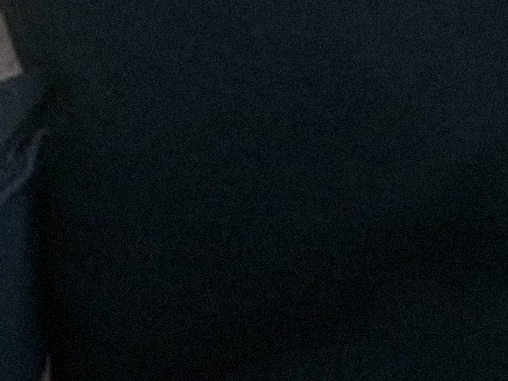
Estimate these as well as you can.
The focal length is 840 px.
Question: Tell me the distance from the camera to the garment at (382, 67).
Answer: Its depth is about 10.5 centimeters.

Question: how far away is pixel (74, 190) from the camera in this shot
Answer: Its depth is about 9.1 centimeters.

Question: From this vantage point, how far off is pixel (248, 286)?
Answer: It's about 9.6 centimeters away.

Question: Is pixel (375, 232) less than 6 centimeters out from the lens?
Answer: No.

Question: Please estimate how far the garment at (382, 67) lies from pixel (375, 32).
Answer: Roughly 0.5 centimeters in a straight line.

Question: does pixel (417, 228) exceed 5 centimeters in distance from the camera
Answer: Yes.

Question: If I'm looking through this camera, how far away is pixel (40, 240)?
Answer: Depth: 8.9 centimeters.

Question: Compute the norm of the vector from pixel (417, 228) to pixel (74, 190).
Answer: Around 4.3 centimeters.

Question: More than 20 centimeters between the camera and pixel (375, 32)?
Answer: No.

